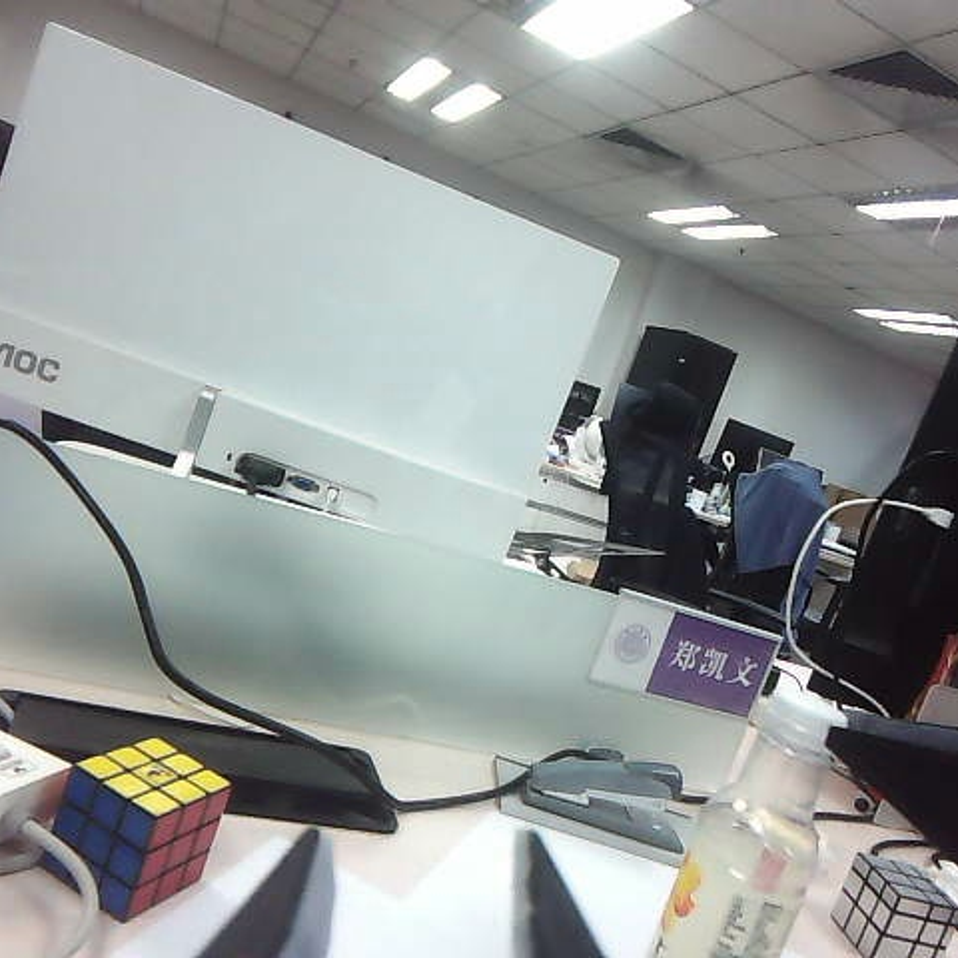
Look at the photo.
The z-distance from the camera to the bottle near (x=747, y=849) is 18.7 inches.
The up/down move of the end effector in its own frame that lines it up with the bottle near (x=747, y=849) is 12.5 inches down.
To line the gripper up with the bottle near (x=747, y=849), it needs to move 5.1 inches right.
